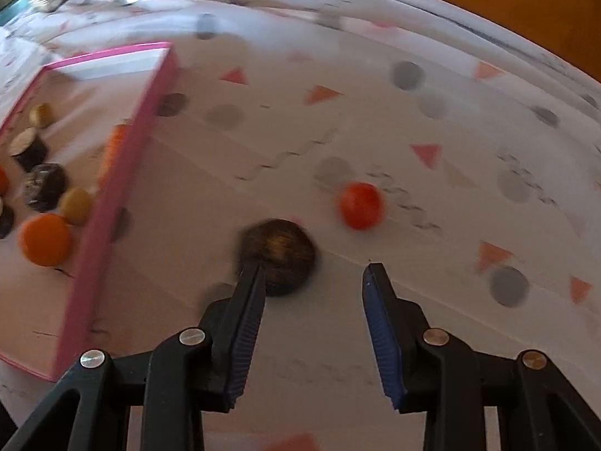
Prompt: Tell me if the red tomato at pixel <361, 206> would slide into a 10mm opening without touching the sides.
Response: no

Prompt: Guess how far the pink-edged tray is from the lens. Tell me briefly.
Response: 174mm or so.

Prompt: whats closer to the camera the carrot or the orange at pixel <46, 239>
Tell me briefly.
Response: The orange sits closer.

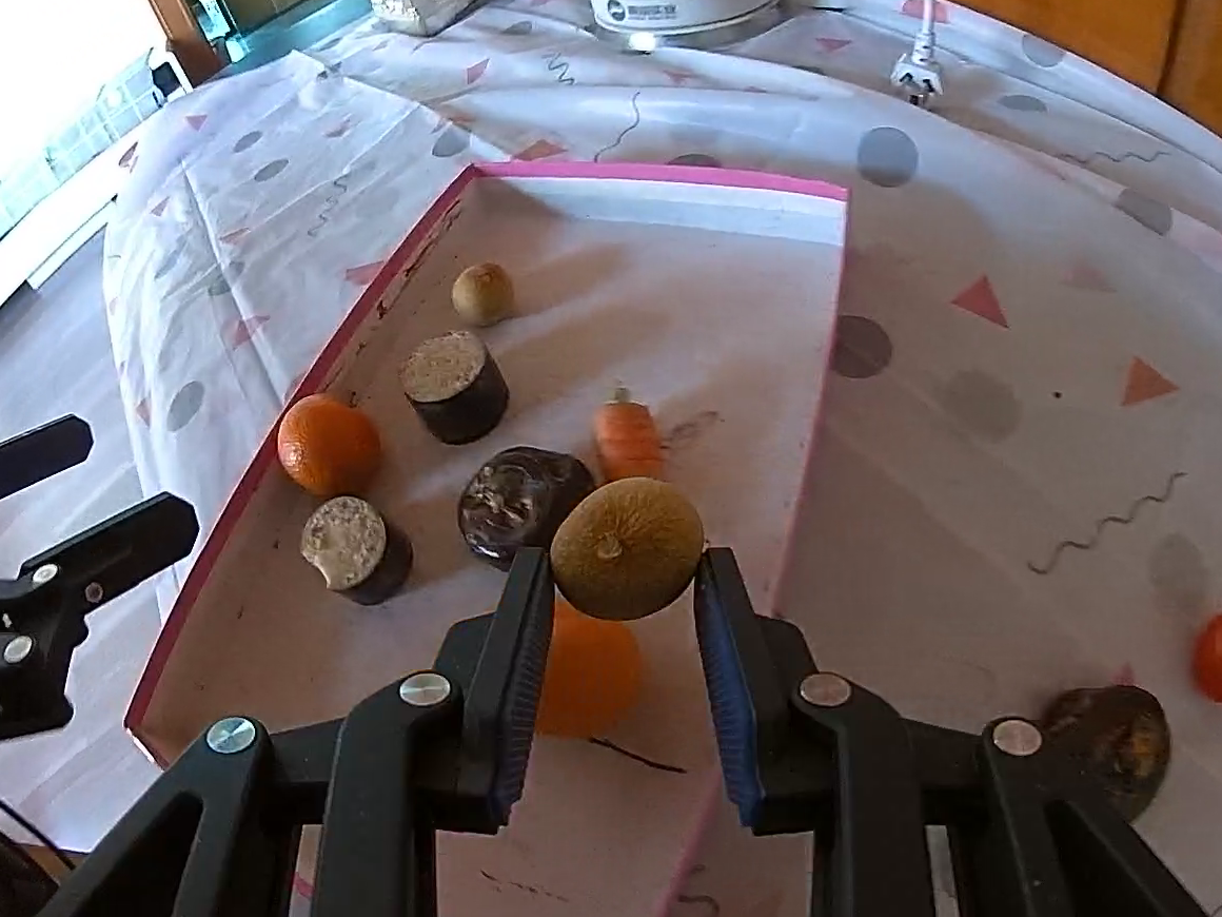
Prompt: Tell me if the small tan fruit at pixel <627, 549> would slide into a 40mm opening without touching the sides.
Response: yes

Prompt: Guess how far the small tan fruit at pixel <627, 549> is from the lens. Tell me briefly.
Response: 110mm or so.

